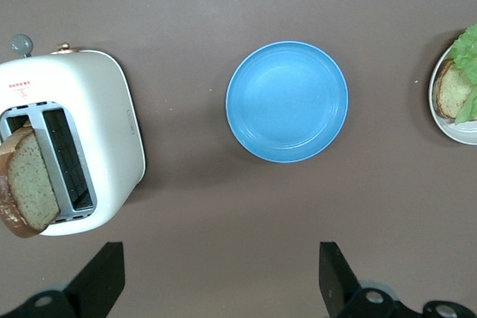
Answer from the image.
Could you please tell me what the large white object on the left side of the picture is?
A toaster
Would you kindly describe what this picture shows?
A toaster holding a slice of bread, a round blue plate, and a white plate with bread and lettuce sit on a grey-brown surface, with two black gripper fingers at the bottom.
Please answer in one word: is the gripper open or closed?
Open
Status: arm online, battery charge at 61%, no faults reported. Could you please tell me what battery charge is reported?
61%
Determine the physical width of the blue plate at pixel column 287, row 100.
7.8 inches
